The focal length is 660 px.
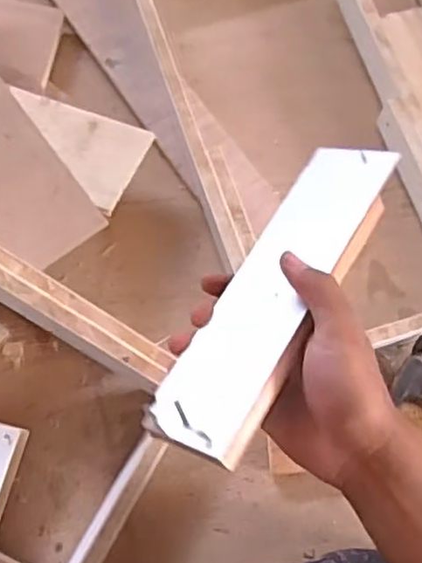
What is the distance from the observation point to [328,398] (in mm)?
378

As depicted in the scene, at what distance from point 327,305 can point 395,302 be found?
0.399 m

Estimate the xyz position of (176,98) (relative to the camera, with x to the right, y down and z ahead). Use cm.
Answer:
(-4.0, -20.8, 77.1)

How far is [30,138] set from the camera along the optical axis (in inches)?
29.00

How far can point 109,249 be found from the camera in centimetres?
77.9

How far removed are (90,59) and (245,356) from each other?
0.592 m

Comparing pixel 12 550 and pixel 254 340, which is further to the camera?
pixel 12 550

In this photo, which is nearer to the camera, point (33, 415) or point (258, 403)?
point (258, 403)

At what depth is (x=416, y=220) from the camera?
31.63 inches

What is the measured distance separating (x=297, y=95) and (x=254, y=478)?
0.481 meters

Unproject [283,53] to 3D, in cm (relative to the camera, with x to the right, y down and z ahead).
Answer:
(9.4, -29.4, 87.9)

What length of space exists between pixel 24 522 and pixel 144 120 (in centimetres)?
48.9

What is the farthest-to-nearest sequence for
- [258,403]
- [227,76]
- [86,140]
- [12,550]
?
[227,76] → [86,140] → [12,550] → [258,403]

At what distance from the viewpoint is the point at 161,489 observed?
2.218 ft

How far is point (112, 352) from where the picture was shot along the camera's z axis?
65.8cm

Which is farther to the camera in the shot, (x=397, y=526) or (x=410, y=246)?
(x=410, y=246)

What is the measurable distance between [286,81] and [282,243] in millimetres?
485

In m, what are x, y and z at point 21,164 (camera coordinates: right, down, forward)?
(-0.205, -0.126, 0.726)

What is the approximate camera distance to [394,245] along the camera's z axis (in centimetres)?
79.6

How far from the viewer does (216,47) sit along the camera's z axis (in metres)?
0.874

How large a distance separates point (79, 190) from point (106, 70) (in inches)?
8.27

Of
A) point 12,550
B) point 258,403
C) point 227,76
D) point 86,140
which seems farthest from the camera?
point 227,76

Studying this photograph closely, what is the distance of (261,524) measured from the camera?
2.211 feet
